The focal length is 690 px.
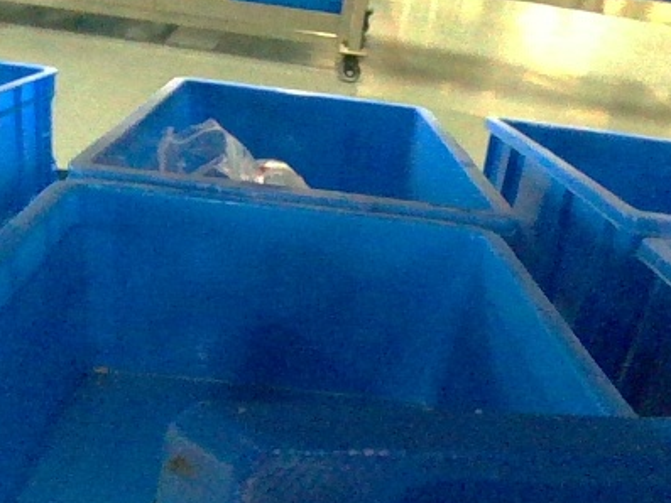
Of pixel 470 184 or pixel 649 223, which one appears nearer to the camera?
pixel 649 223

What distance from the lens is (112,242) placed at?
49.9 cm

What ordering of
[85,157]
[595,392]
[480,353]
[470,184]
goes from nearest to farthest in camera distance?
[595,392], [480,353], [85,157], [470,184]

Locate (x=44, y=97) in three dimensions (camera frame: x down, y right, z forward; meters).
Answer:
(-0.198, -0.373, 0.887)

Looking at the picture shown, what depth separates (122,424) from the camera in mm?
476

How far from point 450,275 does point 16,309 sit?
0.977 ft

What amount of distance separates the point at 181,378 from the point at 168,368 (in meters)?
0.013

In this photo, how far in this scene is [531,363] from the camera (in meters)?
0.379

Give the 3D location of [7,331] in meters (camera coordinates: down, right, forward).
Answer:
(0.044, -0.181, 0.368)

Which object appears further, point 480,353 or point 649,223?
point 649,223

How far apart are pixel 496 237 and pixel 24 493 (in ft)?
1.174

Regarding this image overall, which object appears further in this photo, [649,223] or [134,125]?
[134,125]

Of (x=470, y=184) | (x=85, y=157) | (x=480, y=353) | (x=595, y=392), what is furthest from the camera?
(x=470, y=184)

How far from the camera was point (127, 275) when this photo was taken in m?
0.509

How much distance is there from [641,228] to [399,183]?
0.451 m

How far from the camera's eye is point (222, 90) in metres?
0.932

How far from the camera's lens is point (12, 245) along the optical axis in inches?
14.71

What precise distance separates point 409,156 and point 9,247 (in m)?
0.655

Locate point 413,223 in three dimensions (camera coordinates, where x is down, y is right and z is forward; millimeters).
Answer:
(-19, 56, 504)

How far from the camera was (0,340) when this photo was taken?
0.361 m

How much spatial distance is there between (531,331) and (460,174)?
30.9 cm

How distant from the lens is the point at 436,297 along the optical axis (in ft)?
1.700

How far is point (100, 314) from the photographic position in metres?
0.517
